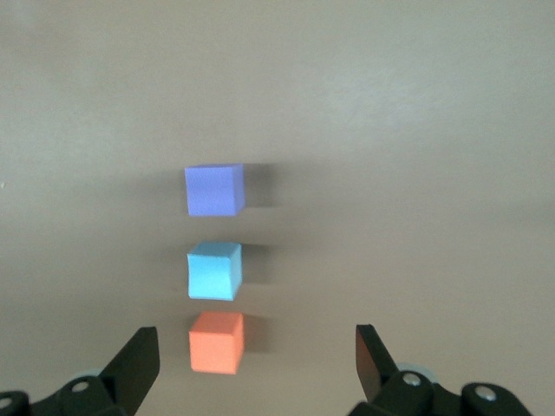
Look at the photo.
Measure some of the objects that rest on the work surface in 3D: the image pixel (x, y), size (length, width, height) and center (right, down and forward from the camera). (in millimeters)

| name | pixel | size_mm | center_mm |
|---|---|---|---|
| purple-blue cube | [212, 190] | [65, 62, 62] | [-76, -27, 440] |
| light blue cube | [215, 268] | [62, 62, 65] | [-81, 82, 464] |
| orange cube | [217, 339] | [68, 65, 61] | [-84, 193, 492] |

